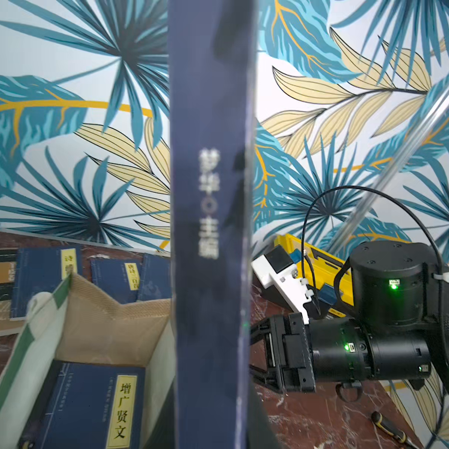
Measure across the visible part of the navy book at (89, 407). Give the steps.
Real span ≈ 13.1 cm
Edges: (47, 405), (142, 411)
Span in pixels = √((142 − 47)² + (411 − 405)²) = 95 px
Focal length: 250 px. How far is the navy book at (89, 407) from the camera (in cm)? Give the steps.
Depth = focal length × real span / span in pixels = 250 × 13.1 / 95 = 34.5 cm
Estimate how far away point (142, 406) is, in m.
0.386
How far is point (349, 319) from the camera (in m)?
0.268
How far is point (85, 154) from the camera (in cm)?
62.0
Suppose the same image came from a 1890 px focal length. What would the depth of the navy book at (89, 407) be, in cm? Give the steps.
Depth = focal length × real span / span in pixels = 1890 × 13.1 / 95 = 260.6 cm
